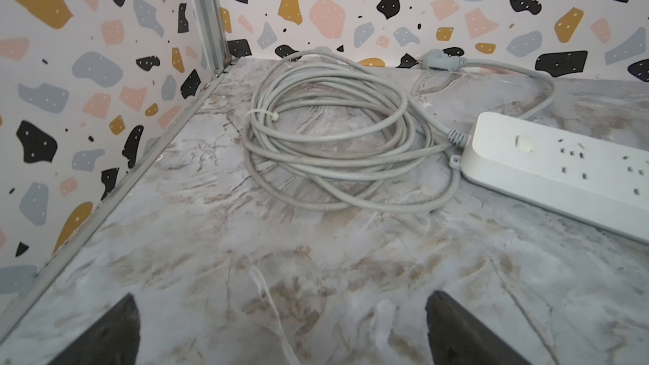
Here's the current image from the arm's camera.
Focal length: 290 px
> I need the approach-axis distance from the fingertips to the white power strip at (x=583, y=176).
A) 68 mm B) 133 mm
B
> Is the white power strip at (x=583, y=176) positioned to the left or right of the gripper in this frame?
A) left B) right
B
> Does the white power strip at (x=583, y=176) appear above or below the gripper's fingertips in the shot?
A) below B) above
B
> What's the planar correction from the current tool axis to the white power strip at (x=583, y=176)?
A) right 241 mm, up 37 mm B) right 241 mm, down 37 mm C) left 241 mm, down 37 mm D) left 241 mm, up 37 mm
B
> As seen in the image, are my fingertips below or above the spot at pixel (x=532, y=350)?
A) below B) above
B
